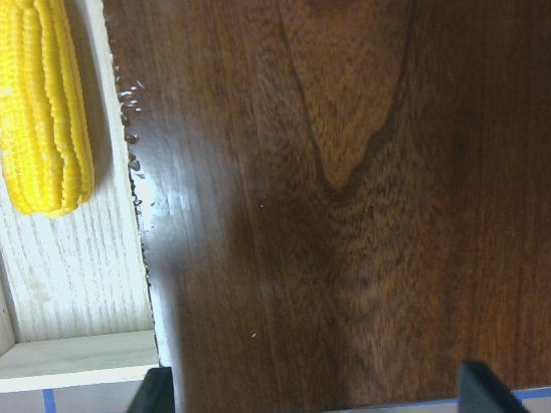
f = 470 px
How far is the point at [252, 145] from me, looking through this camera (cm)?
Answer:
22.1
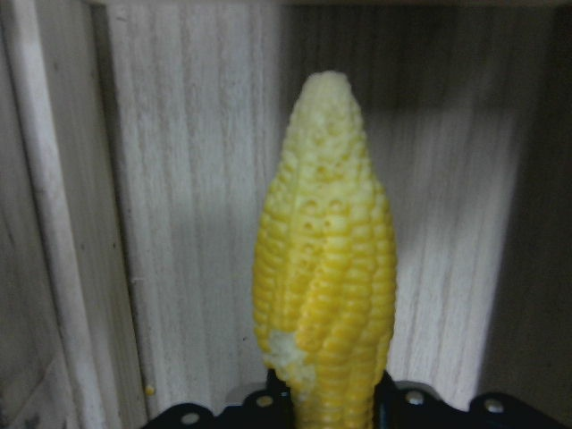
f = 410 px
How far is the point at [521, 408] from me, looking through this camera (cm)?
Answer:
10.3
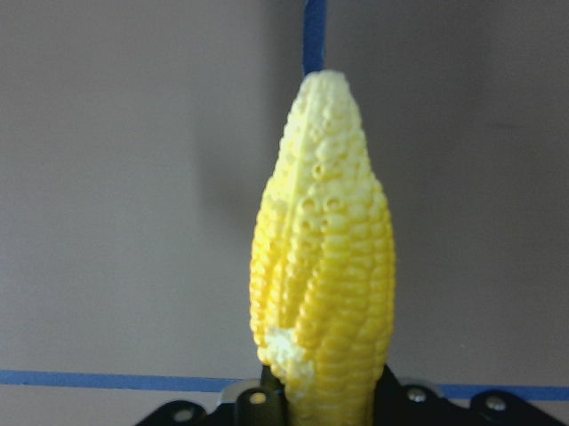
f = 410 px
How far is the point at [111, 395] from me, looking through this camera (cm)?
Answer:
25.2
